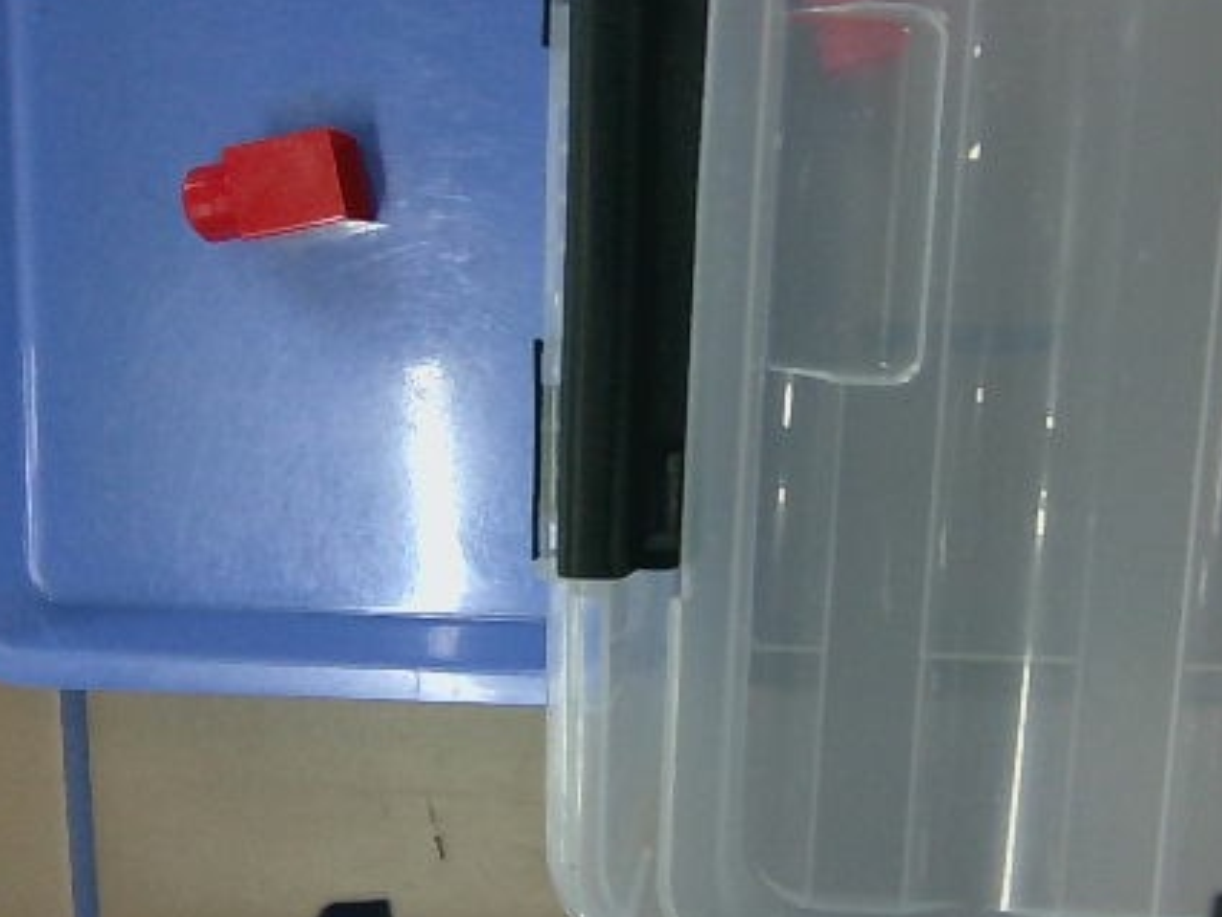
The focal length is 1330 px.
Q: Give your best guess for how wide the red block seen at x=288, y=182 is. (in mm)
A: 31
